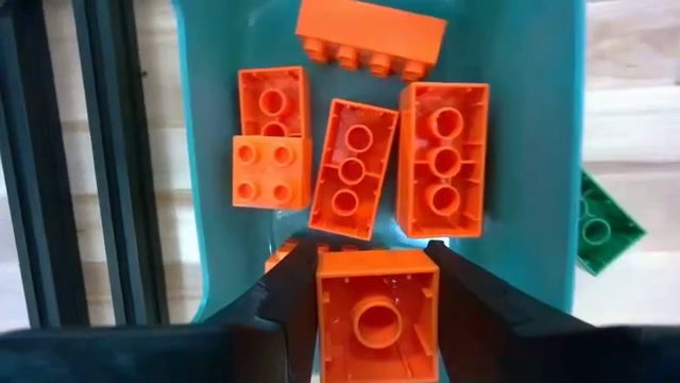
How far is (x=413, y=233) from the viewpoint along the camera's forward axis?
0.489 ft

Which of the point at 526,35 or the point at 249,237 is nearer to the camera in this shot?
the point at 526,35

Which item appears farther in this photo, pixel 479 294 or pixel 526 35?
pixel 526 35

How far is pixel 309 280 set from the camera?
78 millimetres

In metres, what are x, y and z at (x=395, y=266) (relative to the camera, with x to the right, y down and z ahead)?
(0.013, 0.018, 0.087)

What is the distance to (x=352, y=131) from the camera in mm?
163

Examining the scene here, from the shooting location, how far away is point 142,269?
7.67 inches

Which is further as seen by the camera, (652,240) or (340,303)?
(652,240)

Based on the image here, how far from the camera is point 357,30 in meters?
0.151

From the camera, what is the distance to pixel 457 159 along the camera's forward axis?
0.145 meters

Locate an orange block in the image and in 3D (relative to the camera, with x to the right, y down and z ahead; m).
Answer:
[378,313], at (0.009, 0.031, 0.090)

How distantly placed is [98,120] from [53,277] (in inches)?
3.80

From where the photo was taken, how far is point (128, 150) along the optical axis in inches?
7.32

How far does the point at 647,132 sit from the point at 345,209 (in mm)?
165

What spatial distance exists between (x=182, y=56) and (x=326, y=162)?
0.251ft

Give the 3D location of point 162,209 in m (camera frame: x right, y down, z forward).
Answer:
(-0.109, 0.009, 0.206)

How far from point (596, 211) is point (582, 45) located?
0.097 metres

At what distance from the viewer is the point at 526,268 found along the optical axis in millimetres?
136
